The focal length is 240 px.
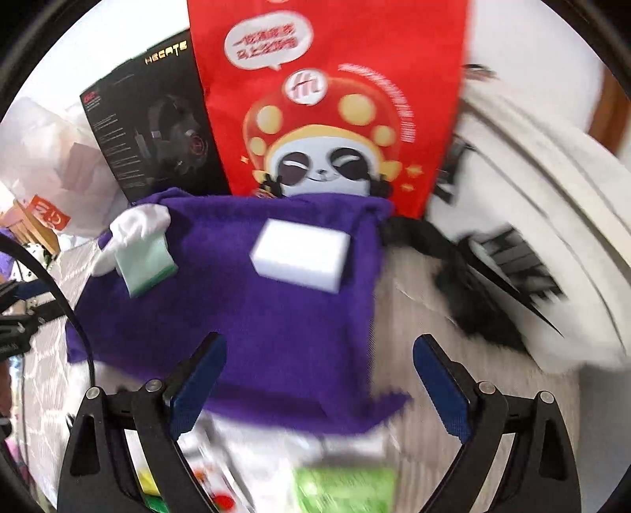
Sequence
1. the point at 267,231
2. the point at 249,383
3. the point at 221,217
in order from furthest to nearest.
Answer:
the point at 221,217
the point at 267,231
the point at 249,383

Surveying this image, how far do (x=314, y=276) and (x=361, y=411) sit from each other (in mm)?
117

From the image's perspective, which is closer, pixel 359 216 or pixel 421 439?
pixel 421 439

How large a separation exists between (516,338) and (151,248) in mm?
411

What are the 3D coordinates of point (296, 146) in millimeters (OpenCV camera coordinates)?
(-22, -114, 206)

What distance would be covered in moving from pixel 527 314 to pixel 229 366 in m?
0.27

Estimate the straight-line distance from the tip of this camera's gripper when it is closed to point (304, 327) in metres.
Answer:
0.08

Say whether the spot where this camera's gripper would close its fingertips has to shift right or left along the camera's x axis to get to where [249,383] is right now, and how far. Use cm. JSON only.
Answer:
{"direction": "left", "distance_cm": 5.9}

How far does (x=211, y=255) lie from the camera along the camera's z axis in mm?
252

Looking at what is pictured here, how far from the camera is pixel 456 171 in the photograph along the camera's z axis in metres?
0.19

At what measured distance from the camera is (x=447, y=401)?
0.231ft

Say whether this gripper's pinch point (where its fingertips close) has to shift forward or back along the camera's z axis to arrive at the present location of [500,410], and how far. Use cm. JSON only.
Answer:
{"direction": "back", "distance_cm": 7.8}

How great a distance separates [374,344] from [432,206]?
6.07 inches

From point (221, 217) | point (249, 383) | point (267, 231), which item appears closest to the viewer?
point (249, 383)

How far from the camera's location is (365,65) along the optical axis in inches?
5.38

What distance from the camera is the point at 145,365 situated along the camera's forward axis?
0.590 feet

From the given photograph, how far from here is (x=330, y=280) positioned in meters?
0.21

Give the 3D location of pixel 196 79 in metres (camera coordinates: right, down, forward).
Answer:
(-0.117, -0.179, 0.155)

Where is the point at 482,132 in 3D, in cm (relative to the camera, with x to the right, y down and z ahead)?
(13.8, -11.6, 14.9)

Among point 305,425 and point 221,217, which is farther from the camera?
point 221,217

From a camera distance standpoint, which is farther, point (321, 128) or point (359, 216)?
point (359, 216)

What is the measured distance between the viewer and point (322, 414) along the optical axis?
0.14 meters

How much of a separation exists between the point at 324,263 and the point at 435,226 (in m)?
0.13

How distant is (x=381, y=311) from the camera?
0.722ft

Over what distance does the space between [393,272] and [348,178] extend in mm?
105

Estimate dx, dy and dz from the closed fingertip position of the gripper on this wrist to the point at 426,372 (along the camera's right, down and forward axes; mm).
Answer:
(44, 8, -39)

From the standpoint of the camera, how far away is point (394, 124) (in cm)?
17.3
